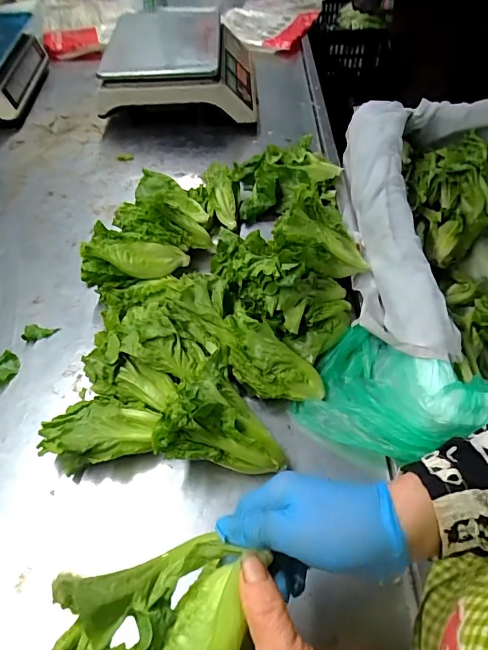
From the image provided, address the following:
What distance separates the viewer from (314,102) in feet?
3.08

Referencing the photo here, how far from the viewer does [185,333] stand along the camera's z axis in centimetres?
49.9

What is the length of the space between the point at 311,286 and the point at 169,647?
1.257 ft

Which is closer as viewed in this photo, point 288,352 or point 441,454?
point 441,454

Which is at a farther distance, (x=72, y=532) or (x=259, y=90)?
(x=259, y=90)

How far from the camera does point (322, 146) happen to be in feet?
2.79

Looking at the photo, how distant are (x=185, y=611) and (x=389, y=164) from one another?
0.57 meters

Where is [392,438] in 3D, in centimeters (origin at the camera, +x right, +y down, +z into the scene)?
(14.8, 11.3, 43.3)

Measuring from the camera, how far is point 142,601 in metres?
0.25

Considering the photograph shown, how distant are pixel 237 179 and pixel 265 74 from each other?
0.51 meters

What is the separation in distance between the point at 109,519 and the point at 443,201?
2.143 ft

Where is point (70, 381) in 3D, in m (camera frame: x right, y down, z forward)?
(-0.211, 0.068, 0.531)

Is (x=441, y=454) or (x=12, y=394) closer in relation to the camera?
(x=441, y=454)

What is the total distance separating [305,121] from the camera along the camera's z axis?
89.0cm

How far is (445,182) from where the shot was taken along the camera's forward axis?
0.68 meters

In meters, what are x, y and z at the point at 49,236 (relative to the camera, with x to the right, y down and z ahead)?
(-0.317, -0.145, 0.714)

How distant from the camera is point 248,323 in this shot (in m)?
0.49

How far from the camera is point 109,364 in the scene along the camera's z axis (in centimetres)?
47.6

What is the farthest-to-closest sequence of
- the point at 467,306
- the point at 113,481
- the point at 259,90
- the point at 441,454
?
1. the point at 259,90
2. the point at 467,306
3. the point at 113,481
4. the point at 441,454

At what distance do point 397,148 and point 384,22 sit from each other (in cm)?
97.5

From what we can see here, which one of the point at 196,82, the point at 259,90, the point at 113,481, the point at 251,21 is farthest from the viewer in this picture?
the point at 251,21

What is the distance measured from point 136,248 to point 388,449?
0.40 m

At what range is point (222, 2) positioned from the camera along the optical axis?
1.68 metres
